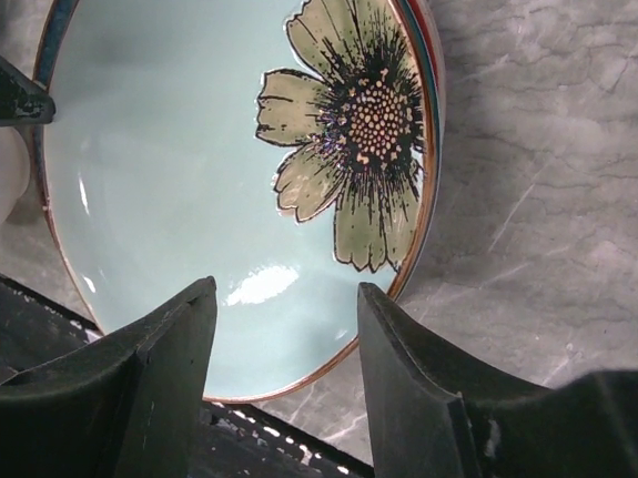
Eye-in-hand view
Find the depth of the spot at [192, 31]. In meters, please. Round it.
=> 0.21 meters
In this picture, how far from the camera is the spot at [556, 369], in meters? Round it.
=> 0.19 meters
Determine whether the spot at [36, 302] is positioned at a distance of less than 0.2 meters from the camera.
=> no
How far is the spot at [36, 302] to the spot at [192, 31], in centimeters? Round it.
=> 24 centimeters
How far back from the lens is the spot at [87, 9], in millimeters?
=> 218 millimeters
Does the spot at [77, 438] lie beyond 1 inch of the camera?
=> yes
